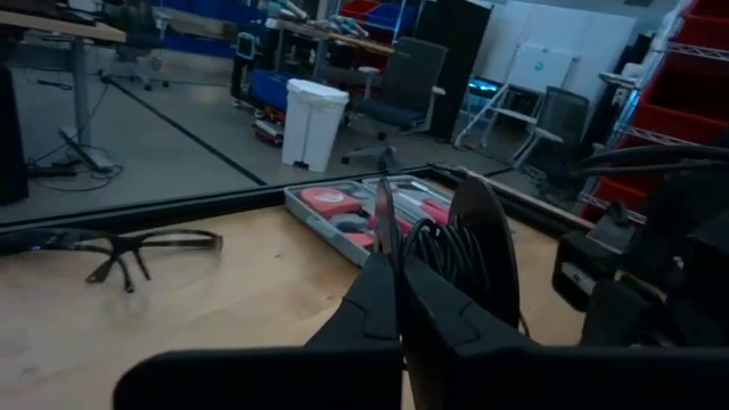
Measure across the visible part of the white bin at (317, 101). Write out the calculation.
Physical size ≈ 38.3 cm
Edges: (286, 119), (336, 133)
Apparent size = sqrt((336 - 286)^2 + (133 - 119)^2) = 52 px
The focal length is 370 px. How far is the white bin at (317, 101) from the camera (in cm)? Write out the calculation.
Distance = focal length * physical size / apparent size = 370 * 38.3 / 52 = 272.5 cm
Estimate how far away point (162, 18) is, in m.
4.12
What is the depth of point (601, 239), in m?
0.56
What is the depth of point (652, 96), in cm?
153.2
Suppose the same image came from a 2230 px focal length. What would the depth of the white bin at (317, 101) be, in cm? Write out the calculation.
Distance = focal length * physical size / apparent size = 2230 * 38.3 / 52 = 1642.5 cm
